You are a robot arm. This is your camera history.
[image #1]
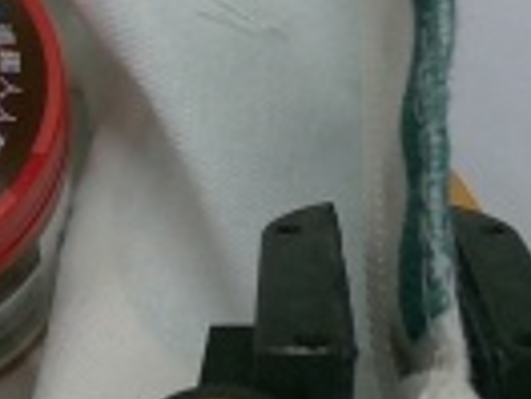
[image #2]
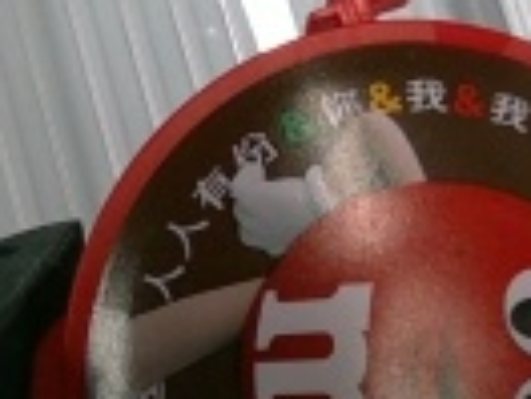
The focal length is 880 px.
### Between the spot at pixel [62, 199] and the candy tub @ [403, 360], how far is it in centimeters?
Just about 11.6 cm.

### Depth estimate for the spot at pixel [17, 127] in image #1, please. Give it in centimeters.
I'd estimate 12.6 cm.

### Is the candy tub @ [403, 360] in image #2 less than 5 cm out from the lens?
No

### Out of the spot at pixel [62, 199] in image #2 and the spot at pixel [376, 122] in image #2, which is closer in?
It's the spot at pixel [376, 122] in image #2.

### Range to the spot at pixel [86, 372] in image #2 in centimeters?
7.6 cm from the camera.

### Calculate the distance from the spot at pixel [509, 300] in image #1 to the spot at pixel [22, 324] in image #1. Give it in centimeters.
roughly 10.3 cm

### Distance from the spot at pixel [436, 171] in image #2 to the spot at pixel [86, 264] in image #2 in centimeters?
roughly 3.1 cm

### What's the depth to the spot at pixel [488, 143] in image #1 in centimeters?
Approximately 23.1 cm.

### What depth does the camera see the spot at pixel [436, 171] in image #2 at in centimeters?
I'd say 7.6 cm.

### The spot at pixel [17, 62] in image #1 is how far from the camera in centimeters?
I'd say 13.0 cm.

